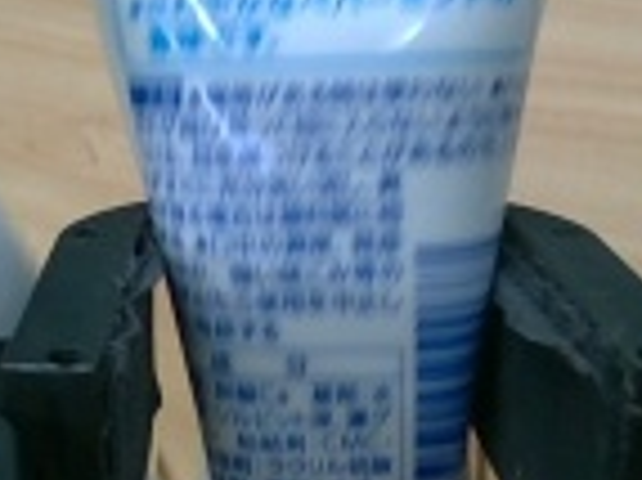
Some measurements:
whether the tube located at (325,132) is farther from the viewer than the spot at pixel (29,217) no
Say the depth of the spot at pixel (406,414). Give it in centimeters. Its depth is about 9.2 centimeters.
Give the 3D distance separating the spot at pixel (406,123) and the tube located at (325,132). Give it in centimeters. Roughly 0.7 centimeters in a straight line.
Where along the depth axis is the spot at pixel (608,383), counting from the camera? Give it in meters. 0.076 meters or so.
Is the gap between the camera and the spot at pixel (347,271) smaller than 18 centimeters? yes
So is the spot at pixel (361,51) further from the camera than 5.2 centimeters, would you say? yes
